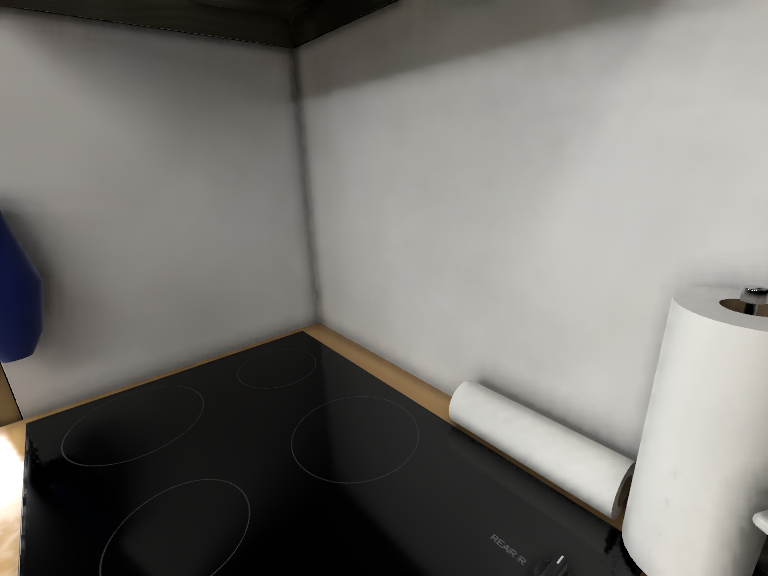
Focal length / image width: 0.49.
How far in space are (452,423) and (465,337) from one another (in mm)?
141

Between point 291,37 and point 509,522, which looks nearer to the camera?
point 509,522

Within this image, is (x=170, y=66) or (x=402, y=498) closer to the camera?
(x=402, y=498)

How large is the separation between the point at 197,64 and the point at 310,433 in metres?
0.70

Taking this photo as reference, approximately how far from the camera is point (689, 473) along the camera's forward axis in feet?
1.10

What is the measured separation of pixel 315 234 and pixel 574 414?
67.1 cm

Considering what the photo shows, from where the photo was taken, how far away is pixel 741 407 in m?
0.30

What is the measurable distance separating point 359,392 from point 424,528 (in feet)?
0.96

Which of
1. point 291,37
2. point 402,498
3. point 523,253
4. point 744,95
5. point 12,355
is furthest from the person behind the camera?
point 291,37

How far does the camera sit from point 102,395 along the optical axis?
75.0 cm

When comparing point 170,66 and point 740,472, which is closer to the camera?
point 740,472

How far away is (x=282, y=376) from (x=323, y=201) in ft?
1.29

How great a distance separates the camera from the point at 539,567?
0.40m

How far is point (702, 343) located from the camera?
309 mm

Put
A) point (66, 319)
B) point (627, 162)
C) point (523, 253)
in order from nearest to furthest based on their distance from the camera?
point (627, 162) → point (523, 253) → point (66, 319)

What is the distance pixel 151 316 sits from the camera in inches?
30.79

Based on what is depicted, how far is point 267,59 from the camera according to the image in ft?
2.66

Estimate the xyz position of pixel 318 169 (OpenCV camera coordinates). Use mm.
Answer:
(-146, -264, 876)

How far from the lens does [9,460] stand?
593 mm

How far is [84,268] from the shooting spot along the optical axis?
0.69m

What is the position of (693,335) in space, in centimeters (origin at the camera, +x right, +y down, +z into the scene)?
(24.8, 3.8, 31.5)

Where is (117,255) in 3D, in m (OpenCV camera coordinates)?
(-0.490, -0.060, 0.722)

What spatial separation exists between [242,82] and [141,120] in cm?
20.8
